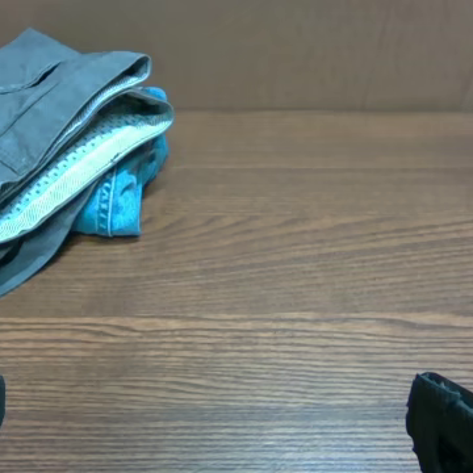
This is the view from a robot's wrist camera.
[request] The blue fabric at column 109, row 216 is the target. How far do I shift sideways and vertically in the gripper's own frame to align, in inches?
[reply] 3.3 inches left, 2.8 inches down
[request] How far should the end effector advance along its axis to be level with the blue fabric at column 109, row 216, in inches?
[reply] 10.4 inches
